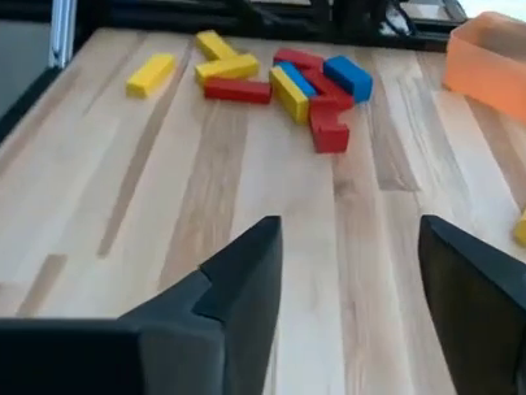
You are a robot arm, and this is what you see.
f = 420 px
**Would swinging the camera left bring the yellow block at (148, 77) closer to the middle of the image?**
Yes

**In a left-right flipped copy of this picture, which side would the blue block at (342, 70) be on relative to the yellow block at (148, 77), right or left?**
Left

